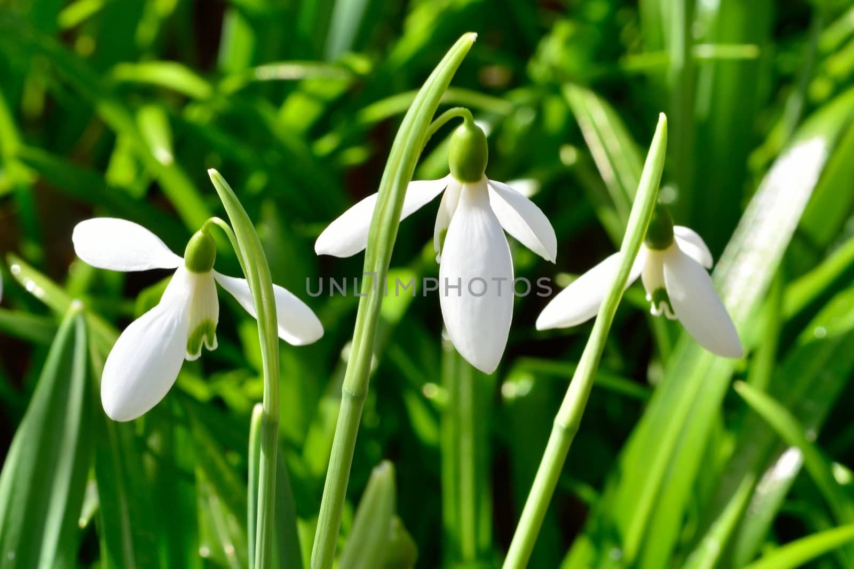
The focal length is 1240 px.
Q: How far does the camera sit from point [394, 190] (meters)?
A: 0.157 m
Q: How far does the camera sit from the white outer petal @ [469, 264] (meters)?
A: 0.155 m
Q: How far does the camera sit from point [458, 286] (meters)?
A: 0.155 m
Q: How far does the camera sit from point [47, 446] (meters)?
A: 0.220 m
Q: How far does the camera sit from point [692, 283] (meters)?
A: 0.174 m
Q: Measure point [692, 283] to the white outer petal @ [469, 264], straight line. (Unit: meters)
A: 0.037 m
